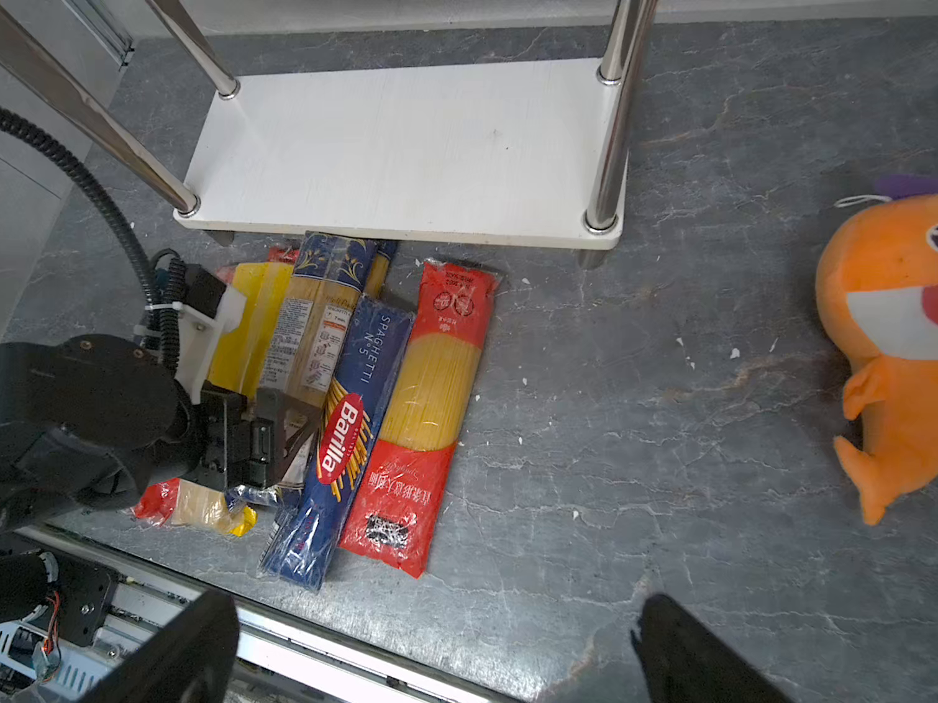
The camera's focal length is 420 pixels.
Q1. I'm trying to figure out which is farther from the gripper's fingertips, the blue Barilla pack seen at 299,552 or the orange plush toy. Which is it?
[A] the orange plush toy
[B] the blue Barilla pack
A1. [A]

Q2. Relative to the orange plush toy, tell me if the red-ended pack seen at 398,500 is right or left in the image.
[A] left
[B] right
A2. [A]

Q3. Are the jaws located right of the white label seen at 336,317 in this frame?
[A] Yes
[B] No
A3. [A]

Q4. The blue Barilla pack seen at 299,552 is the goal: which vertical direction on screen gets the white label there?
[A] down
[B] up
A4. [A]

